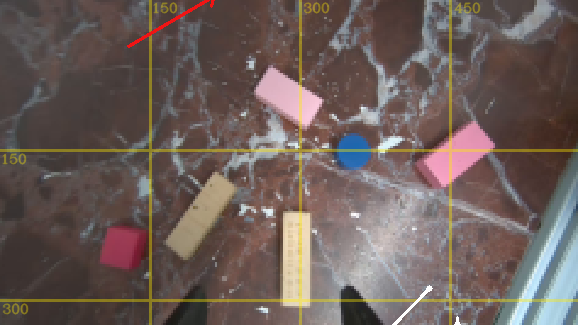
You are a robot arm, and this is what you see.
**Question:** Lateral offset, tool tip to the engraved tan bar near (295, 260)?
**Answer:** Right 19 mm

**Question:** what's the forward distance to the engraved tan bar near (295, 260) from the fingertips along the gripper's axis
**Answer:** 85 mm

